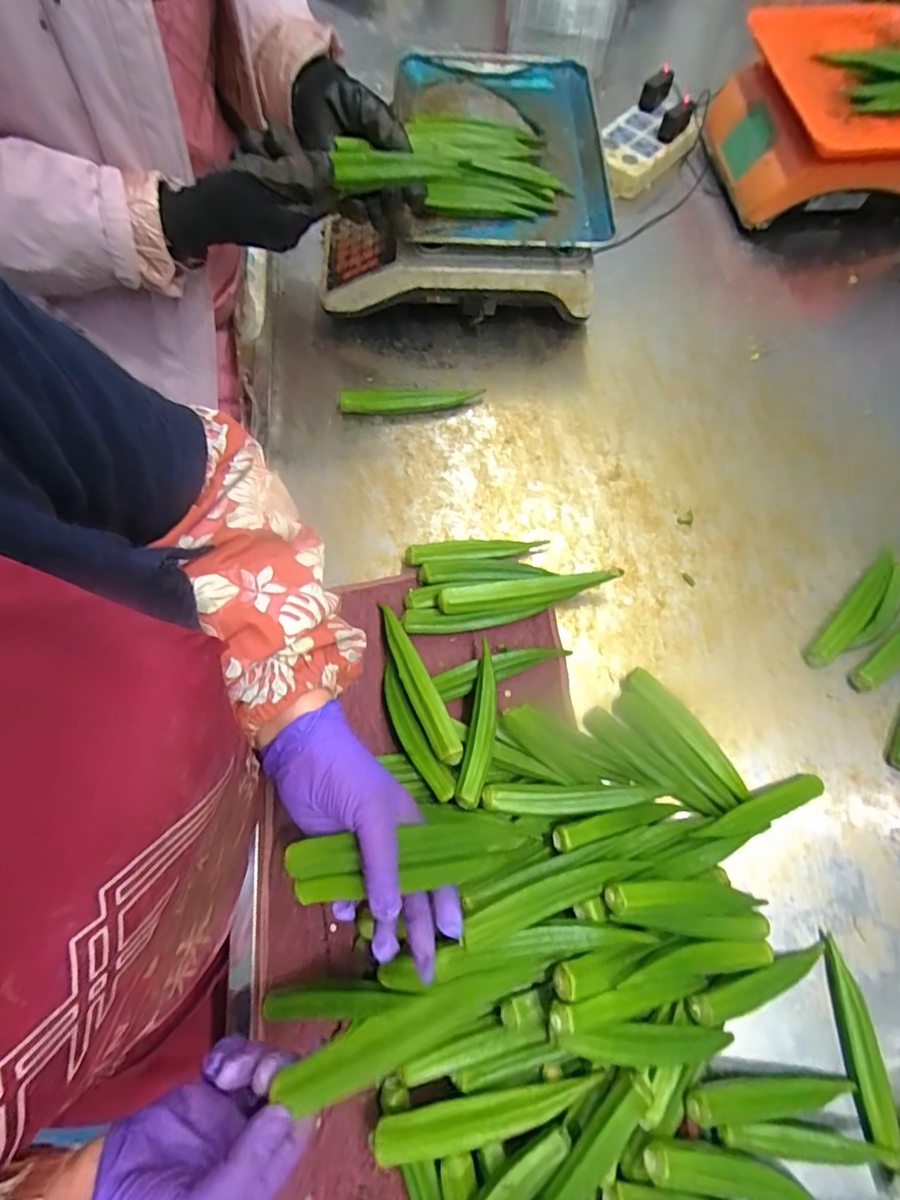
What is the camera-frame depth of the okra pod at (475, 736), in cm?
43.1
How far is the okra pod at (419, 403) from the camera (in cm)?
58.4
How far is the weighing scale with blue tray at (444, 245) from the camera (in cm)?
62.2
